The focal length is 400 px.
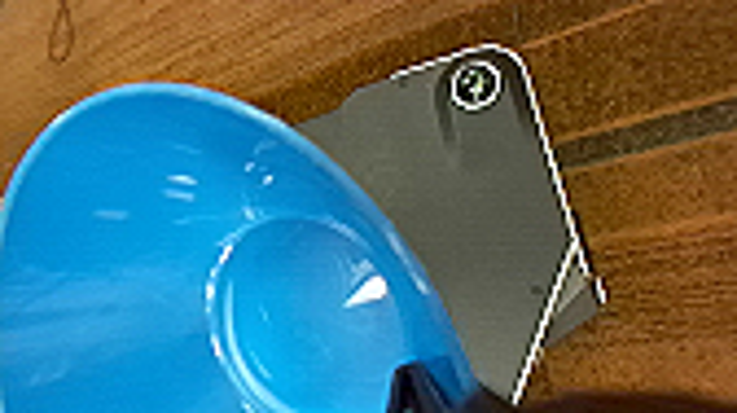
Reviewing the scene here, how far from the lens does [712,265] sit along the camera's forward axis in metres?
0.561

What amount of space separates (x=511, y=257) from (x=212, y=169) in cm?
33.8

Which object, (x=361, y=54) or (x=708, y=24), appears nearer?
(x=708, y=24)

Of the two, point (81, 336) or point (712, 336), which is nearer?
point (81, 336)

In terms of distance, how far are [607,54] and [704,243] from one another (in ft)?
1.038

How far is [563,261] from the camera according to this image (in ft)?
1.293

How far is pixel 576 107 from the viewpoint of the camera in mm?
638

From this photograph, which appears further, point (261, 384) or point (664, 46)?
point (664, 46)

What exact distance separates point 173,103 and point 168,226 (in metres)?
0.066

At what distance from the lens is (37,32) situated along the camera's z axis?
1300mm

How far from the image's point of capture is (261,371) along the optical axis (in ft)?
0.614

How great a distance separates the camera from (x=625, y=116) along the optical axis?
61.2 cm

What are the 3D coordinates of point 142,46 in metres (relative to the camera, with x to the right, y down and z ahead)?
(-0.613, -0.437, 1.078)

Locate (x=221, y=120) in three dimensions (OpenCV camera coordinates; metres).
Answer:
(-0.049, -0.029, 0.134)

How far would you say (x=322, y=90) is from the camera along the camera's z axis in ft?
2.733

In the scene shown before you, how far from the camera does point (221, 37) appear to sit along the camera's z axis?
37.85 inches

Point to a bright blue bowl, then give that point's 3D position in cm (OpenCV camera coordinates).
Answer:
(208, 274), at (-7.7, 3.3, 19.1)

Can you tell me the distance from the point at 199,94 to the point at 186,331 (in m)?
0.117
